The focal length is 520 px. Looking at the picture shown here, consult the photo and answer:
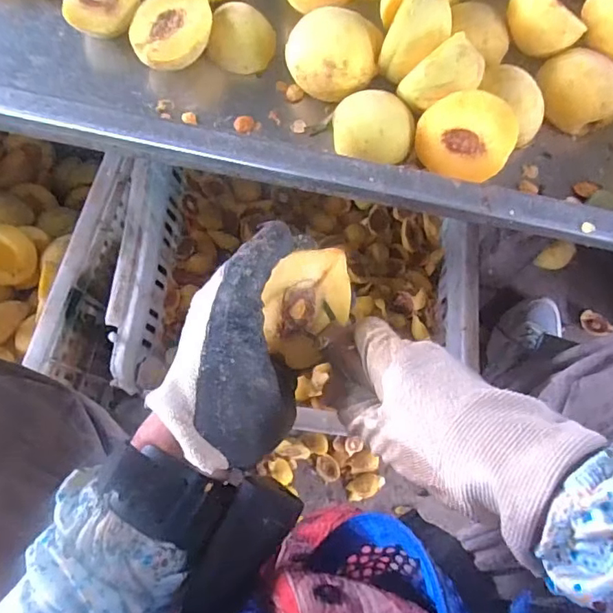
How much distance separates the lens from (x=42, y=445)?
0.375m

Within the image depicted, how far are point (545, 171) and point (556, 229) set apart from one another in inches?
3.78

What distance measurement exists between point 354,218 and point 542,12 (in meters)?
0.289

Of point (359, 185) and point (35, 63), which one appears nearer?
point (359, 185)

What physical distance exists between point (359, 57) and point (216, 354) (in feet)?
0.870

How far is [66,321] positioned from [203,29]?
0.322 meters

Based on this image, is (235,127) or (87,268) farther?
(87,268)

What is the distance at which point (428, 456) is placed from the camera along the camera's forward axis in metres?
0.249

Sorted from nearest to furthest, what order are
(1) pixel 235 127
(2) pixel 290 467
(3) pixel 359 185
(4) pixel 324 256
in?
1. (4) pixel 324 256
2. (3) pixel 359 185
3. (1) pixel 235 127
4. (2) pixel 290 467

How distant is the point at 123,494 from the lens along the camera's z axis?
254mm

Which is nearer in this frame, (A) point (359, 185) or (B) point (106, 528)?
(B) point (106, 528)

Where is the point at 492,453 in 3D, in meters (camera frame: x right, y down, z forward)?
(0.084, 0.066, 0.234)

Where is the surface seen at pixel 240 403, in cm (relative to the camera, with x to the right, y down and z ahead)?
(-3.5, 5.2, 27.6)

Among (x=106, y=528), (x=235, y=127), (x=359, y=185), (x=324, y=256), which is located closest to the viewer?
(x=106, y=528)

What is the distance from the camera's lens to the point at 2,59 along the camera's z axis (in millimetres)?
458

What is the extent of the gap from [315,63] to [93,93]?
19.6 cm

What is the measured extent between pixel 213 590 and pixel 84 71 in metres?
0.427

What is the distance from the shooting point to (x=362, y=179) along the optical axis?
35.7 cm

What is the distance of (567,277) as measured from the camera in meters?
0.798

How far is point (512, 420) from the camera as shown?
243 millimetres

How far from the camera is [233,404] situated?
0.274 meters

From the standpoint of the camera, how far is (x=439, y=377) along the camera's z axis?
261mm

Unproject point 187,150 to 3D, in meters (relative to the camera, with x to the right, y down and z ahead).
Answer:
(-0.084, -0.111, 0.369)
